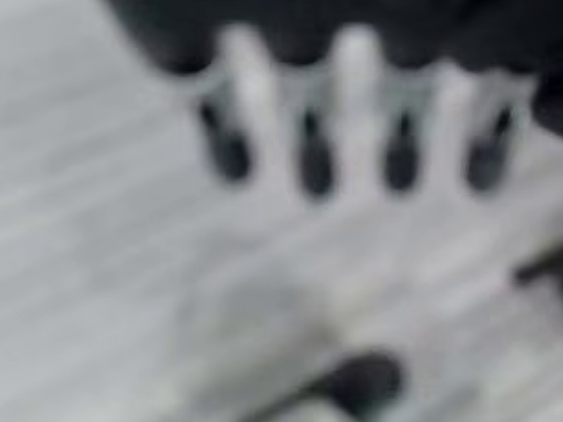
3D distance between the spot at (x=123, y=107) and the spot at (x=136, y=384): 27.1 cm.
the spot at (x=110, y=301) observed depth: 54.4 cm.
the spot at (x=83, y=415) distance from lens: 50.8 cm.
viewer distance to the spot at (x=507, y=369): 53.2 cm.
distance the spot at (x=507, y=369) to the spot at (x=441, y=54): 48.2 cm.
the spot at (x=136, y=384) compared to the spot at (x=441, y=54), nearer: The spot at (x=441, y=54).
